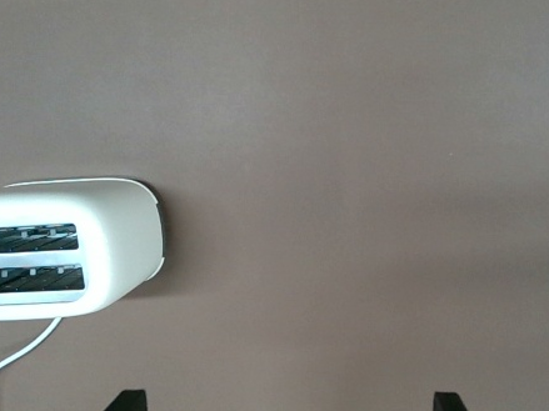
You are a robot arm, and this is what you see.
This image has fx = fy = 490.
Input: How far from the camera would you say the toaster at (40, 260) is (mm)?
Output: about 518 mm
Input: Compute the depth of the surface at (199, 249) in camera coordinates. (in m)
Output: about 0.650 m
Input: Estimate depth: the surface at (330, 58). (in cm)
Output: about 59.9 cm
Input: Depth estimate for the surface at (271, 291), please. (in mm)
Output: about 647 mm
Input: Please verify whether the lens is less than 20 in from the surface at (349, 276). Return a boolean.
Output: false
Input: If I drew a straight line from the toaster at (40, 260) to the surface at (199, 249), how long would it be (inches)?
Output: about 7.6 in
